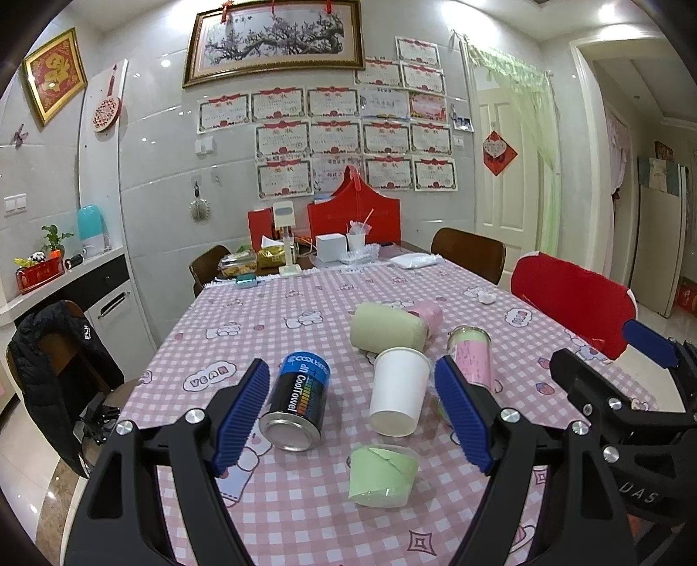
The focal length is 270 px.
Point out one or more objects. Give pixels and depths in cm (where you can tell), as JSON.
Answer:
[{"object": "small light green cup", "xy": [381, 475], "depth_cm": 17.3}, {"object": "black jacket", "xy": [36, 370]}, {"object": "pale green cup", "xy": [388, 333], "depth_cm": 38.0}, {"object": "white paper cup", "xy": [399, 391], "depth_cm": 26.3}, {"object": "red holder", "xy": [356, 215]}, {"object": "pink cup", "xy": [427, 316], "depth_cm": 42.3}]

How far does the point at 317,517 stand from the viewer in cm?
17.5

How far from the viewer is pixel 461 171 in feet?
4.54

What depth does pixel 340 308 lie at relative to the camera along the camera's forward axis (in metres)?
0.59

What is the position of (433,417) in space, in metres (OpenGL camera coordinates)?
(0.100, -0.152, -0.285)

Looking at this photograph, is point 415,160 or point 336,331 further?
point 415,160

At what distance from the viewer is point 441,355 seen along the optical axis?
0.41 metres

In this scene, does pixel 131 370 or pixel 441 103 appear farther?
pixel 441 103

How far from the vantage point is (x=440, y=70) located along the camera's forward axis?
3.699 feet

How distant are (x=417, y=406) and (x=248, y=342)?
33.6cm

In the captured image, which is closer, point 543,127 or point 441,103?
point 441,103

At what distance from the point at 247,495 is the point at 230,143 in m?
1.37

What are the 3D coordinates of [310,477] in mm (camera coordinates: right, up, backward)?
(-39, -186, -219)

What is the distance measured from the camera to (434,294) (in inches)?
24.85

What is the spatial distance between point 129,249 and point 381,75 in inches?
66.18

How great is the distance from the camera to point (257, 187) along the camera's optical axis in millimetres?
1193

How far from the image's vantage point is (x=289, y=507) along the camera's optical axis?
0.18 meters

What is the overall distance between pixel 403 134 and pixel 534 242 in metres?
1.53
